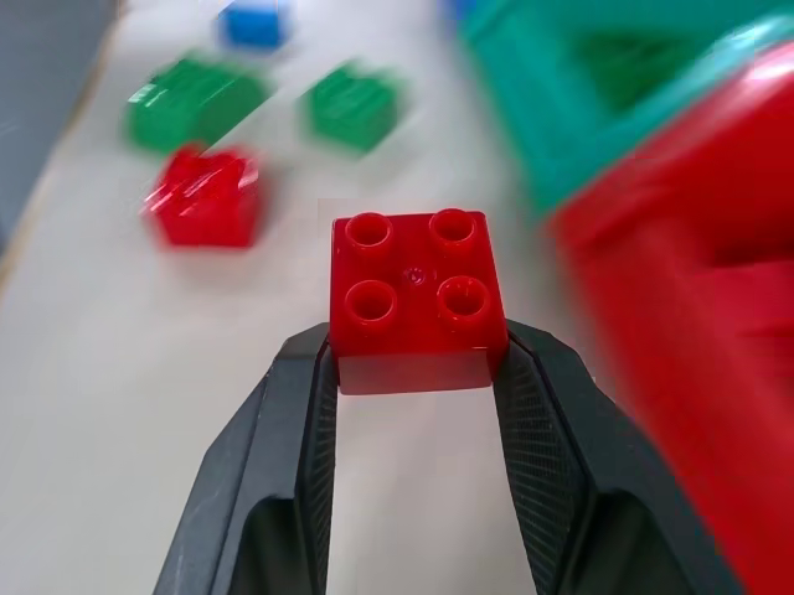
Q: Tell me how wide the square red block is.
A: The span of the square red block from edge to edge is 3.1 centimetres.
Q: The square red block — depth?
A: The distance from the camera to the square red block is 8.9 centimetres.
